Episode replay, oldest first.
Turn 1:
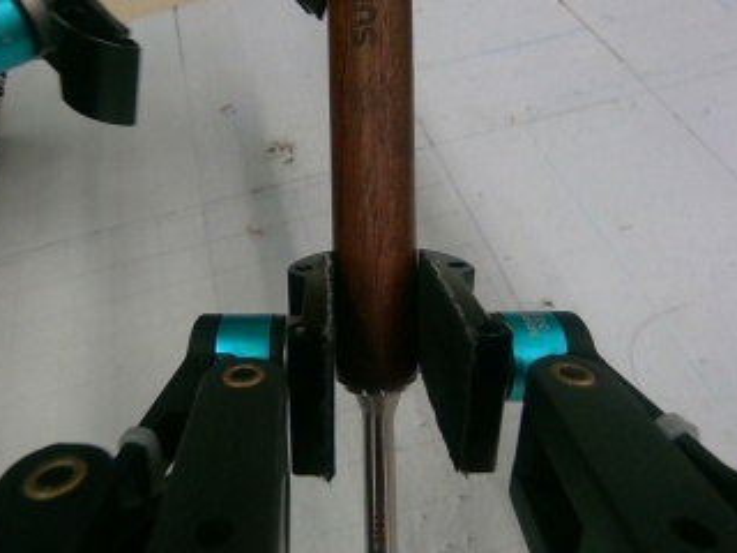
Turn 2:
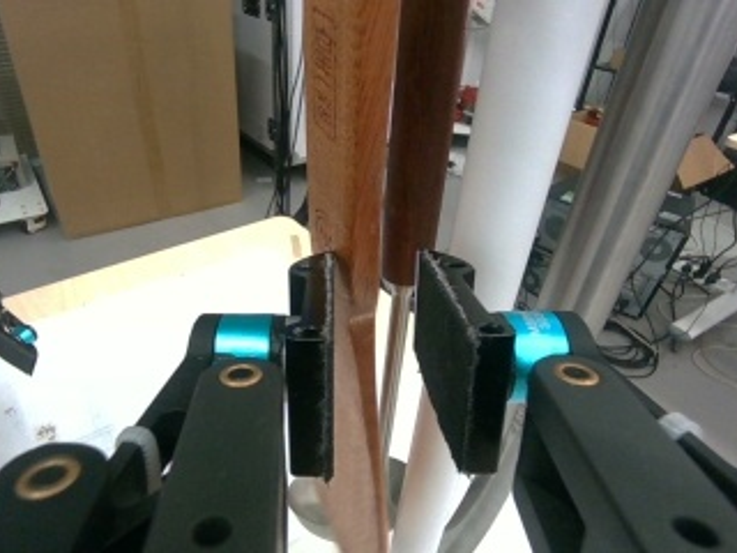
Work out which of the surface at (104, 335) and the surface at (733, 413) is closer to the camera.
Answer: surface at (104, 335)
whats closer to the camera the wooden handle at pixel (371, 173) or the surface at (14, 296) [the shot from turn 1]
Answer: wooden handle at pixel (371, 173)
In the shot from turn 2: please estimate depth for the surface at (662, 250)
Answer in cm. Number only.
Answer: 161.5
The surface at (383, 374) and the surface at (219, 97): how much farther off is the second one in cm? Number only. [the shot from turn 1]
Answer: 20.6
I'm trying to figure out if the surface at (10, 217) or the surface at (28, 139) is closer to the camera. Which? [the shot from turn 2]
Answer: surface at (10, 217)
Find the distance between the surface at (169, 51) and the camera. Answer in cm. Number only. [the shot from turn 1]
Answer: 33.0
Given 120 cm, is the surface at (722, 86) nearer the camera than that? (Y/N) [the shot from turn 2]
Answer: N
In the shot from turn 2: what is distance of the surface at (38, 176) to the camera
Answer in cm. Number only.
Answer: 212.9
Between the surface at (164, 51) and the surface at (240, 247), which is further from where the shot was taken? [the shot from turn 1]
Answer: surface at (164, 51)
